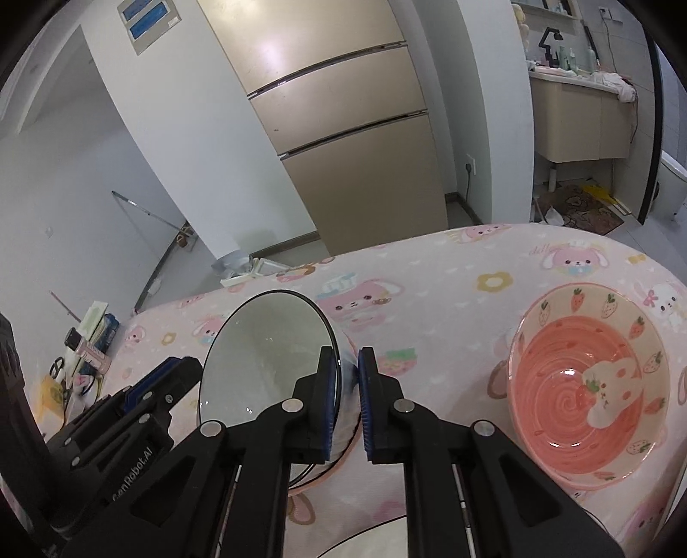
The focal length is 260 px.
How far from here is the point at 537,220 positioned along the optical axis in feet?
3.672

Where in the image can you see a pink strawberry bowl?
(588, 404)

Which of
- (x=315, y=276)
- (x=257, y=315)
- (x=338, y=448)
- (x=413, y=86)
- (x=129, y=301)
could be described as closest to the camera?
(x=338, y=448)

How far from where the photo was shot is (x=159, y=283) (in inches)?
87.48

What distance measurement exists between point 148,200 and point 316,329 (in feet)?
10.838

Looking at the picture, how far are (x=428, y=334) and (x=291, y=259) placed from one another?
1.510m

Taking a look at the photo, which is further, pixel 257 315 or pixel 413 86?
pixel 413 86

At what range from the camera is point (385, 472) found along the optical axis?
0.465ft

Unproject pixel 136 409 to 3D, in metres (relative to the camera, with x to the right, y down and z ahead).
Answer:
(-0.104, 0.062, 0.092)

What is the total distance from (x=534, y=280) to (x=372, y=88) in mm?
743

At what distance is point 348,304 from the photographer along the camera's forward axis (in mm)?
254

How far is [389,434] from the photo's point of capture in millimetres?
67

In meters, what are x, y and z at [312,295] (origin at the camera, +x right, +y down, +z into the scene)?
(-0.032, 0.009, 0.279)

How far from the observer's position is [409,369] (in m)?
0.189

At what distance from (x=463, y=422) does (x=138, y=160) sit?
3551 mm

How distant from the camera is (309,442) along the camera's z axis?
0.065 m

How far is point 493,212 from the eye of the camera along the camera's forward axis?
1.038 m

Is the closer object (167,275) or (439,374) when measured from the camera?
(439,374)
